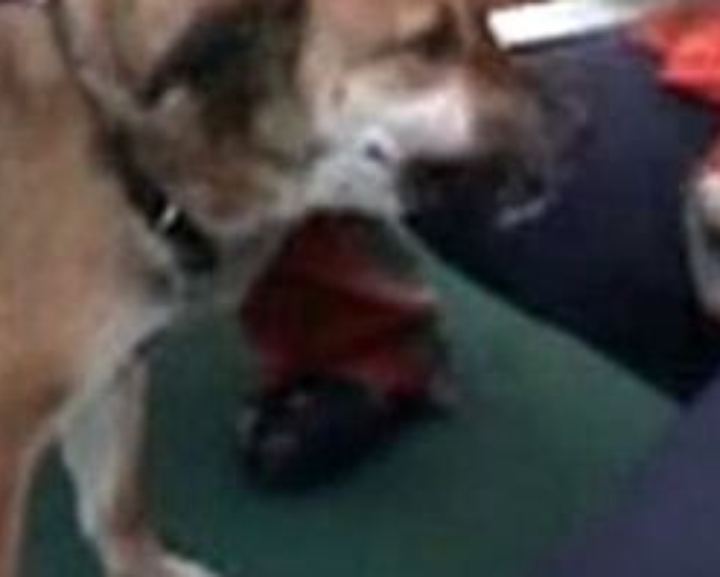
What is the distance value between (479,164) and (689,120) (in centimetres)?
39

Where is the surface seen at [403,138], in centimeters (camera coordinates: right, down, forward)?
(2, -8, 168)

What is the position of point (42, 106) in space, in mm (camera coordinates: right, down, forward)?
(-179, -102, 1749)

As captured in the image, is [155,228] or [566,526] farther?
[566,526]

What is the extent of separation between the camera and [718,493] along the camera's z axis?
5.93 ft

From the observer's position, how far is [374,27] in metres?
1.64

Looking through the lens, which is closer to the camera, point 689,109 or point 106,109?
point 106,109

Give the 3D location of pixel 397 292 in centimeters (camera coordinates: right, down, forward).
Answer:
(3, 0, 218)

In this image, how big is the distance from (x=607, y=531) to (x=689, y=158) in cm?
30

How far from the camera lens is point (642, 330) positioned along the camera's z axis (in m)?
2.08

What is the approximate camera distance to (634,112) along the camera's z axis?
2.03m

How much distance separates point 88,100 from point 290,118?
0.41 ft

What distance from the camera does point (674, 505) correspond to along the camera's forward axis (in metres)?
1.81

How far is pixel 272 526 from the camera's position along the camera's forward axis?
2.09 m

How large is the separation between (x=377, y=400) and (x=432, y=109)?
52cm

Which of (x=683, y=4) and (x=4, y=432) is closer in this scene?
(x=4, y=432)

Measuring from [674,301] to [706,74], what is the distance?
15cm

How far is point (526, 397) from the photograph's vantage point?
222 centimetres

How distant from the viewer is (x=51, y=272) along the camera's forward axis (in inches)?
68.1

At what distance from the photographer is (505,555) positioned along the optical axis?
205 centimetres

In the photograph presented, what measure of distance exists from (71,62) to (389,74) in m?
0.19
